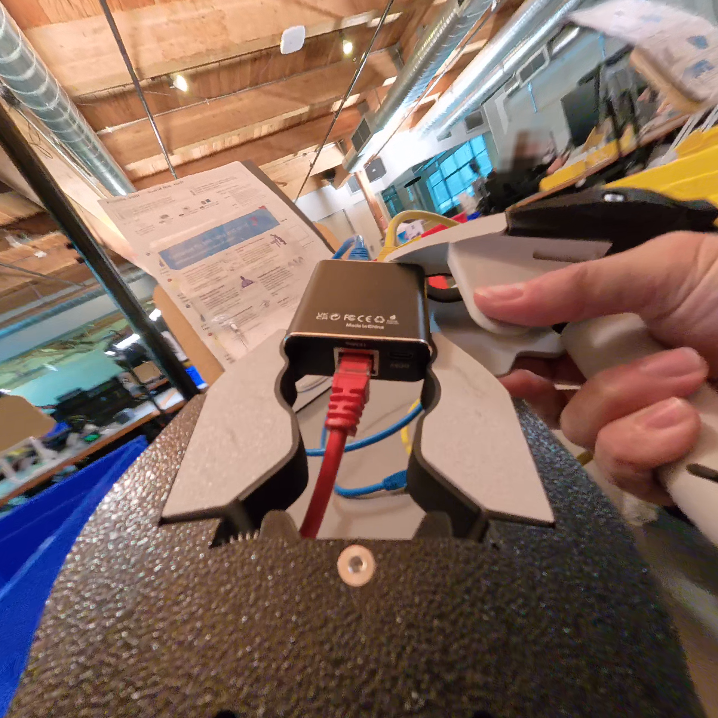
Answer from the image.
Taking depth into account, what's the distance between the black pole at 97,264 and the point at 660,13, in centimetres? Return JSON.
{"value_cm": 165.7}
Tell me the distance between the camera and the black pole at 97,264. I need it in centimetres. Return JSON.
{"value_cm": 72.4}
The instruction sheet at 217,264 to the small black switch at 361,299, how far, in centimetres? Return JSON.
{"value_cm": 49.1}
